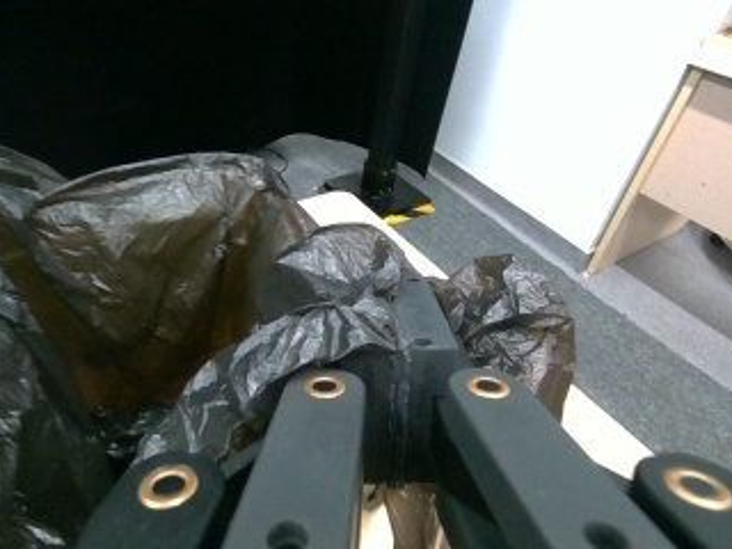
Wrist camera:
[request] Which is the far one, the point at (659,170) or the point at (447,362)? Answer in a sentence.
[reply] The point at (659,170) is further away.
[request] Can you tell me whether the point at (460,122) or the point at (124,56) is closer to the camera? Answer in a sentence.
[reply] The point at (124,56) is closest.
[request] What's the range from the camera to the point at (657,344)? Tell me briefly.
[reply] Estimated at 1.49 m.
